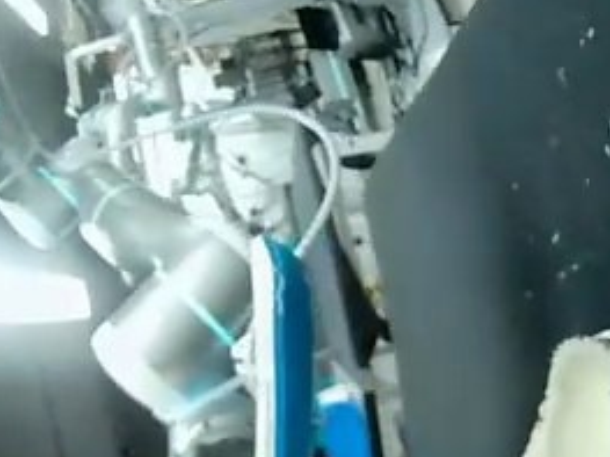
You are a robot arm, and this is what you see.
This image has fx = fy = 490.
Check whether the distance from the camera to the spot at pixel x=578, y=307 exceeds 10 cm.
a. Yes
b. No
a
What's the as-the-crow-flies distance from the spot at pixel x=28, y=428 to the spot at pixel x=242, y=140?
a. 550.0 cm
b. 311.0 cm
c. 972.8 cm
b
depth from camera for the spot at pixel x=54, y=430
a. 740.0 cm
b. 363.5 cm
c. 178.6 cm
b
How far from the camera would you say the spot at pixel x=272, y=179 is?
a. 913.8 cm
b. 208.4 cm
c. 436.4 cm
c
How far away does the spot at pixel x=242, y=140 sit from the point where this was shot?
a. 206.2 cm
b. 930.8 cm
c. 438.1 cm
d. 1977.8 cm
c
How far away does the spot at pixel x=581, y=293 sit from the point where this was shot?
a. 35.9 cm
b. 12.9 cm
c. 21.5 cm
c
